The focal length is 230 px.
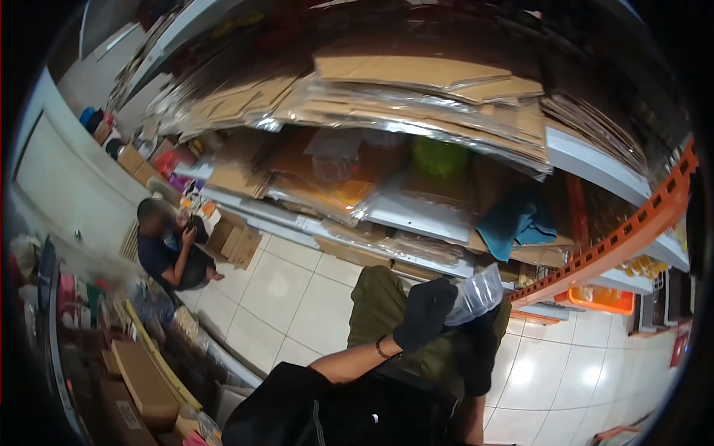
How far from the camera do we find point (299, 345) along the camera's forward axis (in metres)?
1.094

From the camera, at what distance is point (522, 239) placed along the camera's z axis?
1.357ft

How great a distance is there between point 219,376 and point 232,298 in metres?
0.571

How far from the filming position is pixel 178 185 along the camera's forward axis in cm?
200.7

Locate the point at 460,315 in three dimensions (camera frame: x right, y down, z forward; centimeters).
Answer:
(14.9, 13.0, 28.9)

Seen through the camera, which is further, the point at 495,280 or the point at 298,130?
the point at 298,130

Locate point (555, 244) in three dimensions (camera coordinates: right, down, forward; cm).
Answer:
(46.8, 4.5, 38.6)

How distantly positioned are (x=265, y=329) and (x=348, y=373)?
3.342 ft

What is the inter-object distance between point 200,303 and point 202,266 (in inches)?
39.53

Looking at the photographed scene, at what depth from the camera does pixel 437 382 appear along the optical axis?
1.409 ft

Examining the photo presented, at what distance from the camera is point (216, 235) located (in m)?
1.413

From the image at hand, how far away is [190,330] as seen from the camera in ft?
3.156

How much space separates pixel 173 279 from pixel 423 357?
1563 mm

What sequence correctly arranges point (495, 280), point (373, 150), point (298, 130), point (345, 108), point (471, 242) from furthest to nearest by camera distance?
point (298, 130) → point (373, 150) → point (471, 242) → point (495, 280) → point (345, 108)

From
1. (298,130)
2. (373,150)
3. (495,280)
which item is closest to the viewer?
(495,280)

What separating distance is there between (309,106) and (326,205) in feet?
1.191

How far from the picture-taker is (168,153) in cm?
199.2

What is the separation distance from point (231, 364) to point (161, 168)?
8.400 feet

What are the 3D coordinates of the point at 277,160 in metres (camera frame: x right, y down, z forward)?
(-0.259, -0.213, 0.691)

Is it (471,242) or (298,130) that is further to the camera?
(298,130)

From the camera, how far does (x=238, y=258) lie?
49.52 inches

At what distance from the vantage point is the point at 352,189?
22.60 inches
